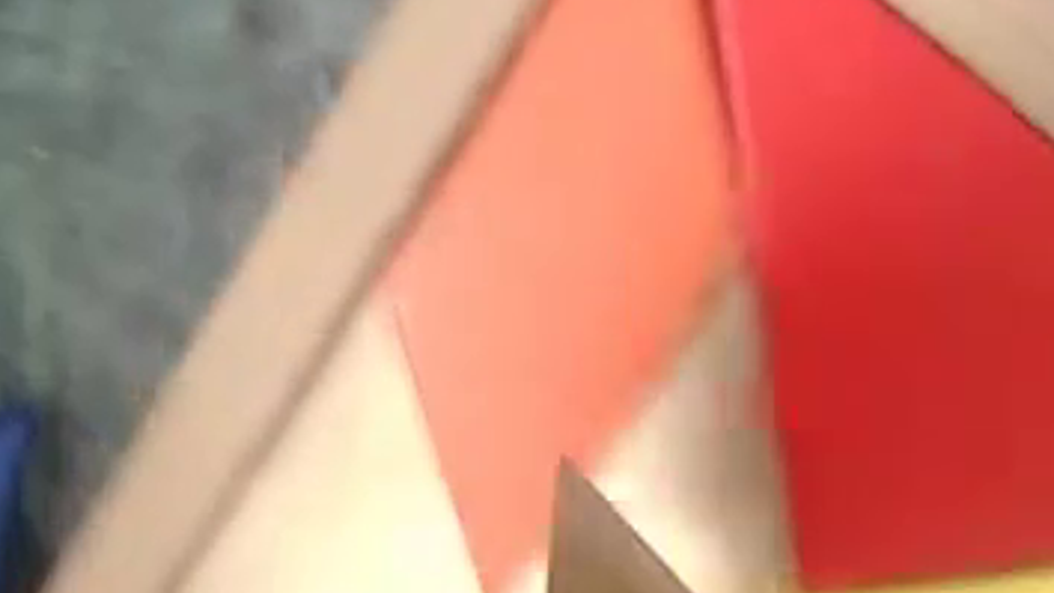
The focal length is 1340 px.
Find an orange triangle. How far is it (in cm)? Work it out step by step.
Position in the image: (558, 269)
Opposite edges: (461, 147), (713, 294)
Size in pixels = sqrt((713 - 461)**2 + (294 - 147)**2) = 292 px
Physical size ~ 2.8 cm
Depth = focal length * physical size / size in pixels = 1340 * 2.8 / 292 = 12.8 cm
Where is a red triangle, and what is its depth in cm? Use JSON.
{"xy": [978, 329], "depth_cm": 13.3}
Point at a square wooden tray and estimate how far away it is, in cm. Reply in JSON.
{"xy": [367, 87], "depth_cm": 12.7}
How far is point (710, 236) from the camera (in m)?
0.134
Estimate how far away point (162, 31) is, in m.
0.131
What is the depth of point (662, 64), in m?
0.126
